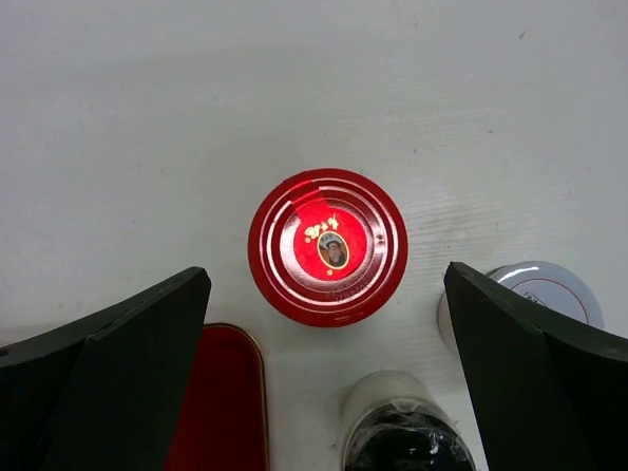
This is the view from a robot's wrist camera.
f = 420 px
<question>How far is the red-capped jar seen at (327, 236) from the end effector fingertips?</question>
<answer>2.5cm</answer>
